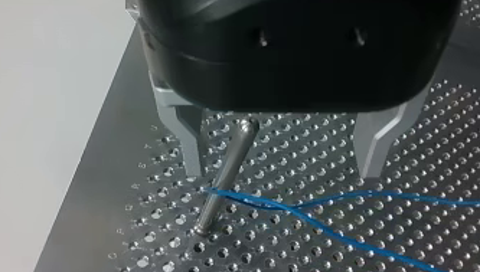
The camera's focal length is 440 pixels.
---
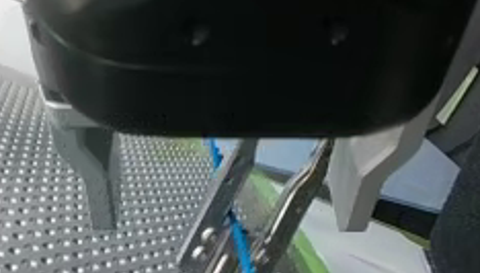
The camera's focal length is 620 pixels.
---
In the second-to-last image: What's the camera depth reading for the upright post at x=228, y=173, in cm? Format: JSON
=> {"value_cm": 27.6}
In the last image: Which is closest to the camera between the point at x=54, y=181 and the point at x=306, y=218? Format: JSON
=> {"value": "point at x=54, y=181"}
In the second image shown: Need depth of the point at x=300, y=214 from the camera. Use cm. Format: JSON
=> {"value_cm": 20.2}
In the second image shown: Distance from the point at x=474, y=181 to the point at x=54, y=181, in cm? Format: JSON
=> {"value_cm": 58.5}
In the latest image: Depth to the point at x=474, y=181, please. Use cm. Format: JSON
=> {"value_cm": 85.6}
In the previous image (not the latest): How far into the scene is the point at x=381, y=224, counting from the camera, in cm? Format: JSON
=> {"value_cm": 40.8}
